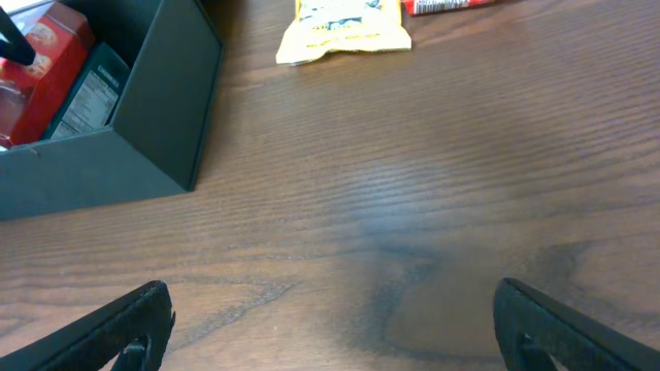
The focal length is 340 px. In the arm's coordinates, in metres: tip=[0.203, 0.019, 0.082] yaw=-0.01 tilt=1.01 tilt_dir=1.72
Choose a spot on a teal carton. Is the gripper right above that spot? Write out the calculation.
Teal carton: pixel (84, 114)
Spot straight below the gripper: (373, 346)
Gap right in the image ≈ -0.242 m
Gap up in the image ≈ 0.189 m
Image right, in the arm's axes = (cos(yaw), sin(yaw)) = (cos(-0.01), sin(-0.01)) = (1.000, -0.010)
Image up, in the arm's axes = (-sin(yaw), cos(yaw)) = (0.010, 1.000)
Move = gap right * image right + gap up * image up = -0.242 * (1.000, -0.010) + 0.189 * (0.010, 1.000) = (-0.240, 0.191) m
Goal = tip + move = (0.203, 0.019) + (-0.240, 0.191) = (-0.037, 0.210) m
Length of the move = sqrt((-0.240)^2 + 0.191^2) = 0.307 m
Lined up (within 0.02 m)? 0.307 >= 0.02, so no
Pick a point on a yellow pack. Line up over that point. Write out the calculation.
Yellow pack: pixel (337, 25)
Spot straight below the gripper: (373, 346)
Gap right in the image ≈ -0.009 m
Gap up in the image ≈ 0.238 m
Image right, in the arm's axes = (cos(yaw), sin(yaw)) = (cos(-0.01), sin(-0.01)) = (1.000, -0.010)
Image up, in the arm's axes = (-sin(yaw), cos(yaw)) = (0.010, 1.000)
Move = gap right * image right + gap up * image up = -0.009 * (1.000, -0.010) + 0.238 * (0.010, 1.000) = (-0.007, 0.238) m
Goal = tip + move = (0.203, 0.019) + (-0.007, 0.238) = (0.196, 0.257) m
Length of the move = sqrt((-0.007)^2 + 0.238^2) = 0.238 m
Lined up before the move (within 0.02 m)? 0.238 >= 0.02, so no
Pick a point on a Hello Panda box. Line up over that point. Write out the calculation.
Hello Panda box: pixel (35, 83)
Spot straight below the gripper: (373, 346)
Gap right in the image ≈ -0.251 m
Gap up in the image ≈ 0.189 m
Image right, in the arm's axes = (cos(yaw), sin(yaw)) = (cos(-0.01), sin(-0.01)) = (1.000, -0.010)
Image up, in the arm's axes = (-sin(yaw), cos(yaw)) = (0.010, 1.000)
Move = gap right * image right + gap up * image up = -0.251 * (1.000, -0.010) + 0.189 * (0.010, 1.000) = (-0.249, 0.192) m
Goal = tip + move = (0.203, 0.019) + (-0.249, 0.192) = (-0.046, 0.211) m
Length of the move = sqrt((-0.249)^2 + 0.192^2) = 0.314 m
Lined up before the move (within 0.02 m)? 0.314 >= 0.02, so no
